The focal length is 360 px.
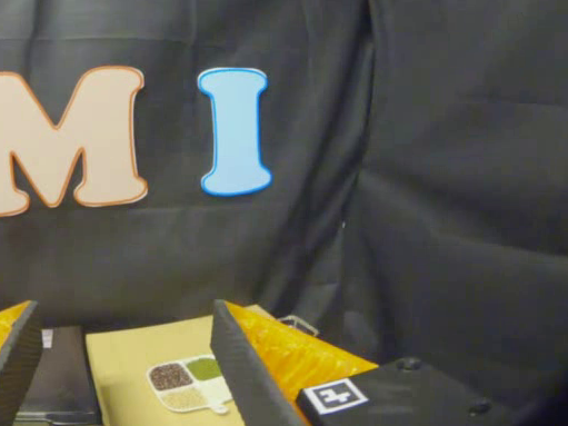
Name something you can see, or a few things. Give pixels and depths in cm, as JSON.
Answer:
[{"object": "toaster oven", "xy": [61, 415], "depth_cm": 26.5}, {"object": "small divided dish", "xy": [189, 384], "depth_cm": 58.7}]

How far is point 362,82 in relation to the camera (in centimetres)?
91.5

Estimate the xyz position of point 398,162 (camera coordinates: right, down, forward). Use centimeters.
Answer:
(29.5, -12.6, 88.1)

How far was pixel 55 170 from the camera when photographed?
1.866 ft

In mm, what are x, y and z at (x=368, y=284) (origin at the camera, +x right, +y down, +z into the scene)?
(247, 223, 982)

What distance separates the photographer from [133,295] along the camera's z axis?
73.7 centimetres

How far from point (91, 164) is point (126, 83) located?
194mm

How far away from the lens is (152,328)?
76.6 centimetres

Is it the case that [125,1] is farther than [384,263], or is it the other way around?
[384,263]

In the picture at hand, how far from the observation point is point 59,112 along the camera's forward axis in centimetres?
54.7

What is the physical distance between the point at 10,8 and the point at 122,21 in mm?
236

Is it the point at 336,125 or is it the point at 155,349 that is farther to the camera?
the point at 336,125

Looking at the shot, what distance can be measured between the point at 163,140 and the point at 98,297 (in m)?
0.413

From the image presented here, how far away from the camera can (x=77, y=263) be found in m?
0.649

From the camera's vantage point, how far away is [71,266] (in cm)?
64.5

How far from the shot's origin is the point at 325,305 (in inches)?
42.89

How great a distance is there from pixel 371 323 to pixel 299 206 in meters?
0.433

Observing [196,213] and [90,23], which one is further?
[196,213]
